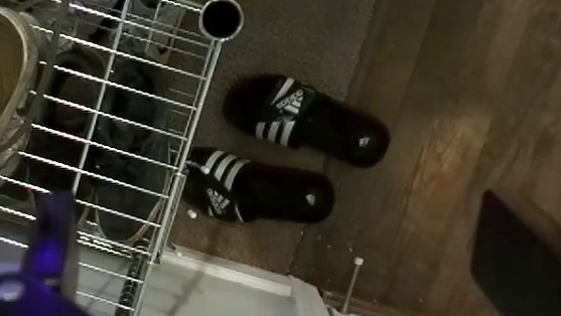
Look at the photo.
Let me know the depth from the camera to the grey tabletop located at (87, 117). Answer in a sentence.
There isn't a grey tabletop in this view.
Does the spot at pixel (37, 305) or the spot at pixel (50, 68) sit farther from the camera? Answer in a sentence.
The spot at pixel (50, 68) is the more distant one.
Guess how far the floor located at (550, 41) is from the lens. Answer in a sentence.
It's 1.34 m away.
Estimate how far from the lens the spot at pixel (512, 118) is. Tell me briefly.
Somewhere near 1.36 m.
